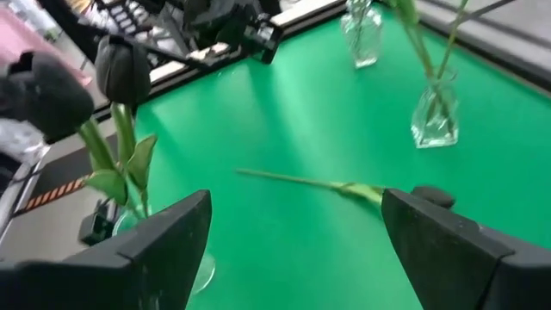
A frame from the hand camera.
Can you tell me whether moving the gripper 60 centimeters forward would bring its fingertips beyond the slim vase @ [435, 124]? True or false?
true
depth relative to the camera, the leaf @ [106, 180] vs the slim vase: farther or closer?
closer
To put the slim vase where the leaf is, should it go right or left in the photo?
left
